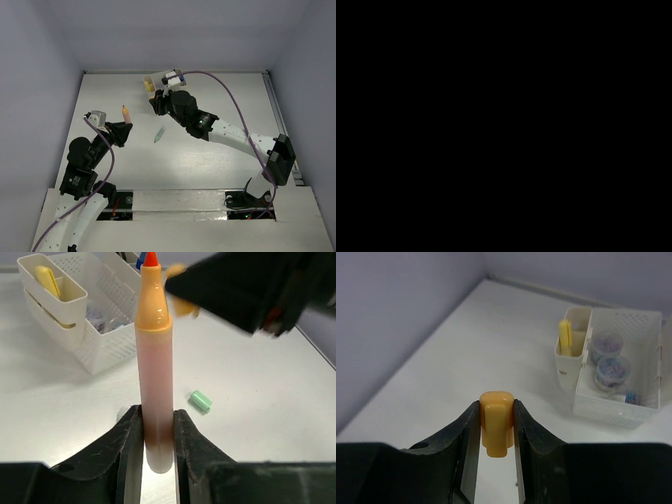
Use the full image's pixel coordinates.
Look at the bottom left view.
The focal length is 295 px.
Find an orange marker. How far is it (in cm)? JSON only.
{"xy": [154, 347], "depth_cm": 10.6}
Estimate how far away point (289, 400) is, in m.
0.65
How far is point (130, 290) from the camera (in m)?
0.52
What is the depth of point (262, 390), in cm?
63.5
